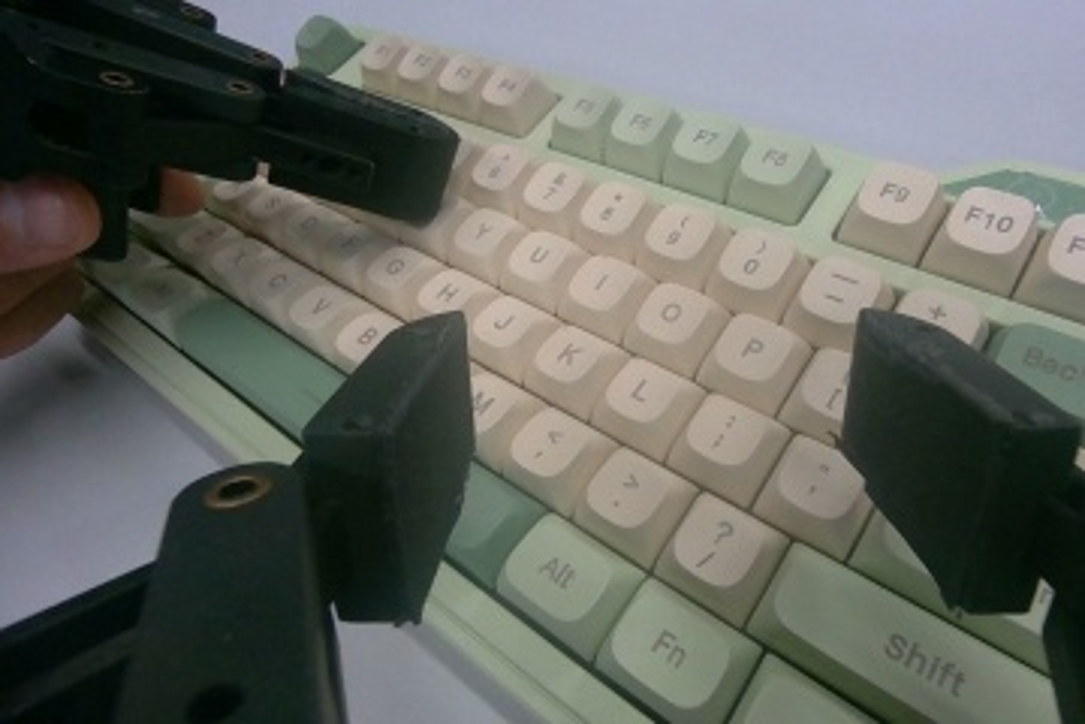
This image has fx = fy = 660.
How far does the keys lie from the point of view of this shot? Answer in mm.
about 124 mm
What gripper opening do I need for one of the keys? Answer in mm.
about 17 mm
